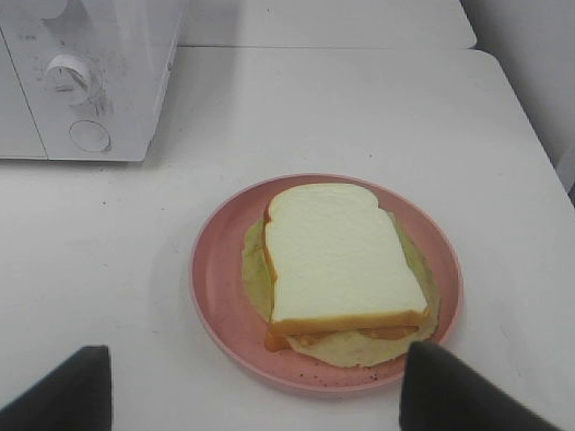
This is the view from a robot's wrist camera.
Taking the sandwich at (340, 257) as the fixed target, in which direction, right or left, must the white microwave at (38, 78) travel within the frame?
Right
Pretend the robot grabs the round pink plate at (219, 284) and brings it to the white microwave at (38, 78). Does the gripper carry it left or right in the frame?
Left
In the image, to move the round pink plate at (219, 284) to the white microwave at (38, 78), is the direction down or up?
Up
